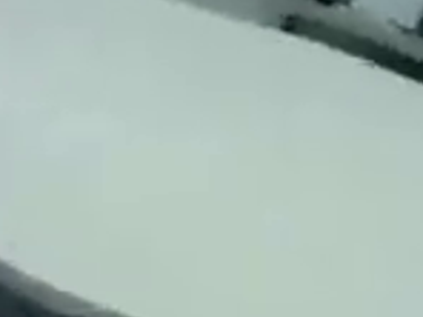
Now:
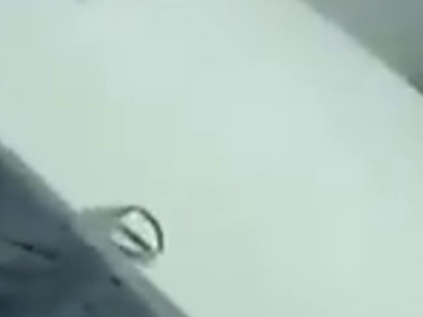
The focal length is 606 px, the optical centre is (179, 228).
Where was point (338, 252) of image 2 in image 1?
[63, 140]
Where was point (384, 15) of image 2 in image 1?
out of view
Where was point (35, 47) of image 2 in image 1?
out of view
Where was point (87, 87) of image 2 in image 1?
out of view
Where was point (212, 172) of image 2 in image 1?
out of view
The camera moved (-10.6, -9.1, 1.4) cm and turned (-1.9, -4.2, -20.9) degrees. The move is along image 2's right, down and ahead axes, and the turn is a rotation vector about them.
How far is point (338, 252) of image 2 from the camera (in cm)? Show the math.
Match in image 1: (63, 140)
Lens distortion: too large to triangulate
Depth ≈ 32.9 cm
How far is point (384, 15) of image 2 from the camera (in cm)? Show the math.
Match in image 1: out of view, so can't triangulate
Depth ≈ 229.8 cm
